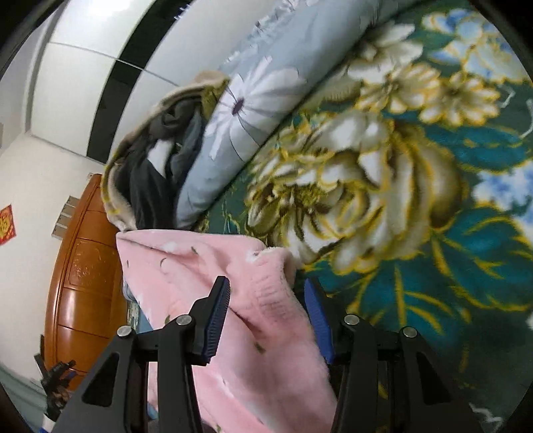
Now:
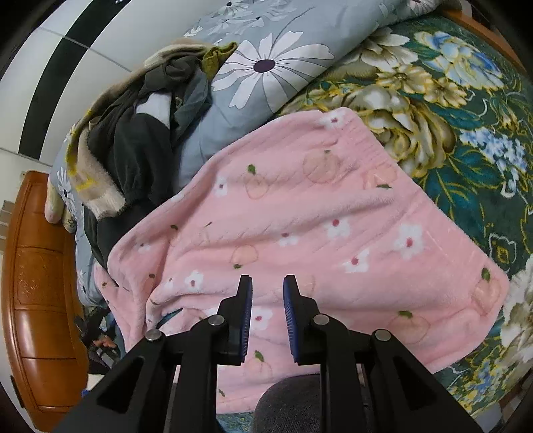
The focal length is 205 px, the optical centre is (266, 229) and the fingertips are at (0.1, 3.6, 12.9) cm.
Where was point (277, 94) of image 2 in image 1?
[244, 141]
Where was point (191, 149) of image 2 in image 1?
[182, 195]
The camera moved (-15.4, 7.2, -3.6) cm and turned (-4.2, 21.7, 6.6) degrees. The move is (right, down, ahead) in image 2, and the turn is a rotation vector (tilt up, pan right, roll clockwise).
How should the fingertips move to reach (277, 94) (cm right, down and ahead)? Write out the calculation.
Same point in image 1: (244, 141)
Lens distortion: large, but it mostly cancels out here
Corrected for the turn = (244, 141) rotated by (4.2, -21.7, -6.6) degrees = (142, 117)
Shift in x = 142 - 277 = -135 px
Pixels from centre = 142 - 266 = -124 px
Depth = (focal length * move right - pixels from centre * move ahead) / shift = (205 * (-15.4) - (-124) * (-3.6)) / (-135) = (-3157 - 446.4) / (-135) = -3603.4 / (-135) = 26.7 cm
Right of the camera ≈ 1.7 cm
Down from the camera ≈ -20.8 cm
From the fingertips = (right, down, depth) - fingertips = (1.7, -20.8, 26.7) - (0.1, 3.6, 12.9) = (1.6, -24.4, 13.8) cm
Between the fingers? no
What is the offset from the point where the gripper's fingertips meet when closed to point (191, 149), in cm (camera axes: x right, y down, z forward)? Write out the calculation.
Same point in image 1: (182, 195)
Lens distortion: large, but it mostly cancels out here
Corrected for the turn = (182, 195) rotated by (4.2, -21.7, -6.6) degrees = (60, 185)
Shift in x = 60 - 191 = -131 px
Pixels from centre = 60 - 266 = -206 px
Depth = (focal length * move right - pixels from centre * move ahead) / shift = (205 * (-15.4) - (-206) * (-3.6)) / (-131) = (-3157 - 741.6) / (-131) = -3898.6 / (-131) = 29.8 cm
Right of the camera ≈ -12.1 cm
Down from the camera ≈ -12.9 cm
From the fingertips = (right, down, depth) - fingertips = (-12.1, -12.9, 29.8) - (0.1, 3.6, 12.9) = (-12.2, -16.5, 16.9) cm
Between the fingers? no
